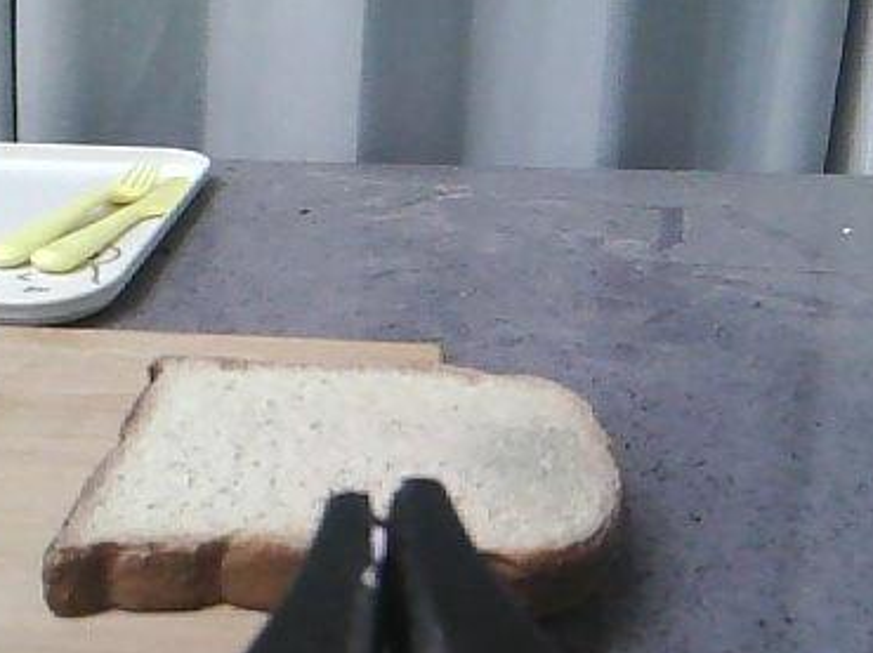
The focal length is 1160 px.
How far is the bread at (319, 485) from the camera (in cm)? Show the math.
True span ~ 13.8 cm
Edges: (83, 487), (618, 484)
Apparent span = sqrt((618 - 83)**2 + (487 - 484)**2) = 535 px
Depth = focal length * true span / apparent span = 1160 * 13.8 / 535 = 29.9 cm
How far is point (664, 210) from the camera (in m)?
0.66
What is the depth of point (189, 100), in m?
0.80
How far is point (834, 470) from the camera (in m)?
0.38
